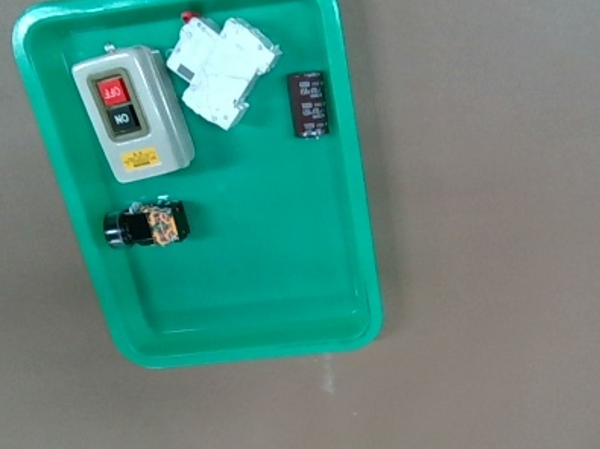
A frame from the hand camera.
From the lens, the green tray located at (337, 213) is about 53.9 cm away.
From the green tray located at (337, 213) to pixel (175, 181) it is 14.9 cm.
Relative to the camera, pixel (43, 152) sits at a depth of 56.4 cm.
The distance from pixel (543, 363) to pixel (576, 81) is 27.4 cm.
